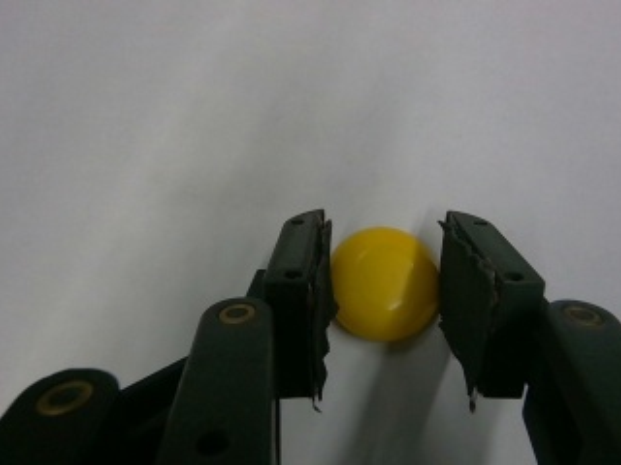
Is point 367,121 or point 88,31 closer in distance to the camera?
point 367,121

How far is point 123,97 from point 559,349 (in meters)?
0.137

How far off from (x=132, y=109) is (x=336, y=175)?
0.223ft

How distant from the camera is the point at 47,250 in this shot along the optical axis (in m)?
0.126

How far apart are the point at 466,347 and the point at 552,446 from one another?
0.071 ft

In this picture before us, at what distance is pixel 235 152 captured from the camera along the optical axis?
0.417 ft

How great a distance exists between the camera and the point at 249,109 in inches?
5.14

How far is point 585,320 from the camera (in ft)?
0.208

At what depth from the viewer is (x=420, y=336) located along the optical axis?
0.351 feet

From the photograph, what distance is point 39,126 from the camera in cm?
13.8

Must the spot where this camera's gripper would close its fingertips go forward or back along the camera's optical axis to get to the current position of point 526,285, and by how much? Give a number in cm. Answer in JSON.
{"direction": "back", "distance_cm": 4.7}

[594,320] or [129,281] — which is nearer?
[594,320]

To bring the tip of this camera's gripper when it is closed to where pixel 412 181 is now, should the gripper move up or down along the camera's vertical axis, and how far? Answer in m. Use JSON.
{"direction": "up", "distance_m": 0.022}

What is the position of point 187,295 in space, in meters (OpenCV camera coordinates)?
(-0.033, 0.017, 0.118)

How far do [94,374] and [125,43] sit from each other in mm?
119

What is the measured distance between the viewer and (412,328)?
9.0cm

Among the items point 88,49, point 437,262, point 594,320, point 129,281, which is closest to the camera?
point 594,320

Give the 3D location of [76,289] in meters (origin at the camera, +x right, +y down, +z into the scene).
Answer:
(-0.065, 0.016, 0.122)

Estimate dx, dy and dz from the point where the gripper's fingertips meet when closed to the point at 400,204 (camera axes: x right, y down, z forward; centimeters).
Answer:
(0.6, -1.5, 0.4)

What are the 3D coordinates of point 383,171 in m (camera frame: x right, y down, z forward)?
(0.021, -0.018, 0.120)

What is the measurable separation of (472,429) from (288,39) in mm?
125

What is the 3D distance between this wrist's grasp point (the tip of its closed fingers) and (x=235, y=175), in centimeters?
4.9

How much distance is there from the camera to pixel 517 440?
0.098m

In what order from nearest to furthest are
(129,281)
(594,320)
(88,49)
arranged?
(594,320) < (129,281) < (88,49)

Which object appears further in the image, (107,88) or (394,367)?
(107,88)

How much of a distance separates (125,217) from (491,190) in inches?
4.14

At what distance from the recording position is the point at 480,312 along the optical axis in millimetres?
72
